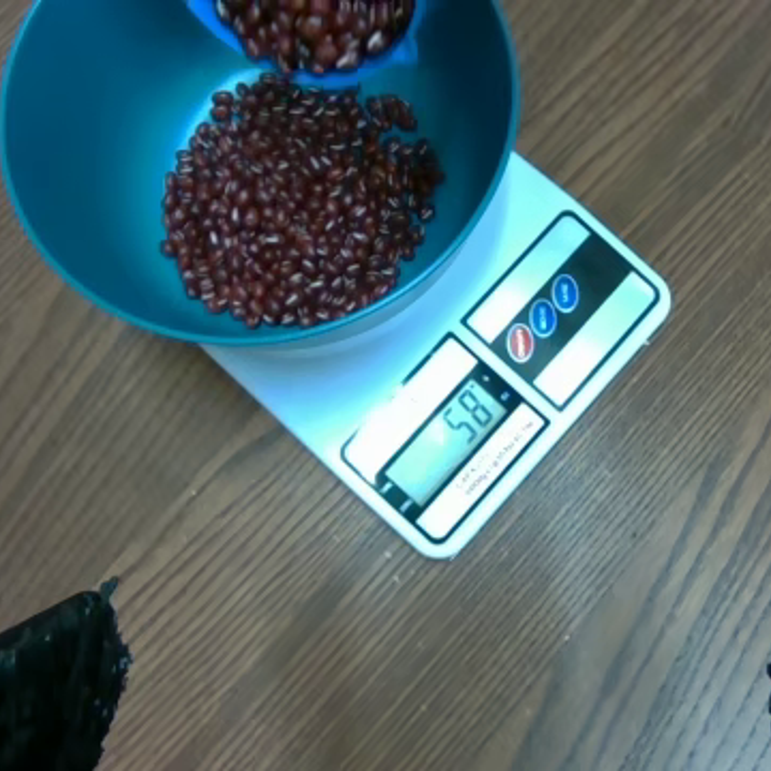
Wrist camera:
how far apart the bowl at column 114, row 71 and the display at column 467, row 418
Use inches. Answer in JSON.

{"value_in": 7}

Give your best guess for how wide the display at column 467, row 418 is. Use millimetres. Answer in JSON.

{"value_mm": 22}

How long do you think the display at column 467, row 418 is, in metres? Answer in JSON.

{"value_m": 0.05}

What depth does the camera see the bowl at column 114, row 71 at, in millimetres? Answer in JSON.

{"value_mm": 258}

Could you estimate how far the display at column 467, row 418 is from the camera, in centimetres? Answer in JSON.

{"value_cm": 28}

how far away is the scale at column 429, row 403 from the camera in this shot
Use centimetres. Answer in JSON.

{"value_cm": 28}

